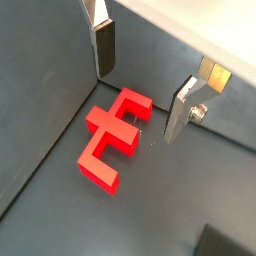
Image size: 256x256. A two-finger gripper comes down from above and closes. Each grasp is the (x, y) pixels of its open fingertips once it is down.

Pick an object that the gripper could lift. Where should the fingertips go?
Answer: [[85, 125], [106, 152]]

